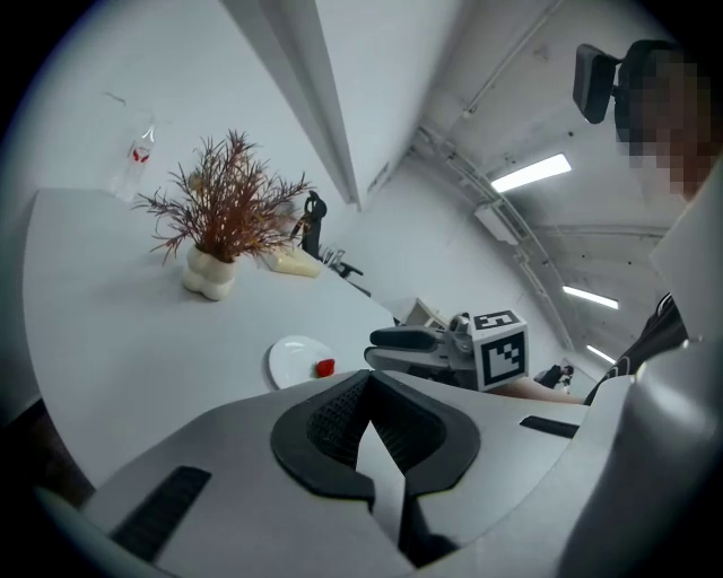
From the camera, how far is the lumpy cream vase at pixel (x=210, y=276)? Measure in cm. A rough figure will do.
It's roughly 22cm from the lens.
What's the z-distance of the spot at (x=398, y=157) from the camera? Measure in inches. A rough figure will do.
95in, roughly.
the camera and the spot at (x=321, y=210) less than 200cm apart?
Yes.
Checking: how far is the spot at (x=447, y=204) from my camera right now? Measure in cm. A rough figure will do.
301cm.
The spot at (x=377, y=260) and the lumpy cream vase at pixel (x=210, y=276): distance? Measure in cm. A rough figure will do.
It's about 316cm.
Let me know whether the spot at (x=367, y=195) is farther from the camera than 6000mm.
No.
